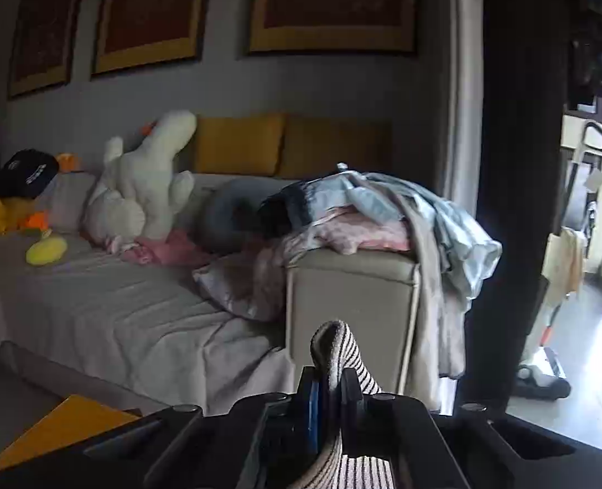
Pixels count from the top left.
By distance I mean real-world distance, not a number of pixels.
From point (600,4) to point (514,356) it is 156 cm.
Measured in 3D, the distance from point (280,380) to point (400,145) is 101 cm.
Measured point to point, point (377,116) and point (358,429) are 150 cm apart.
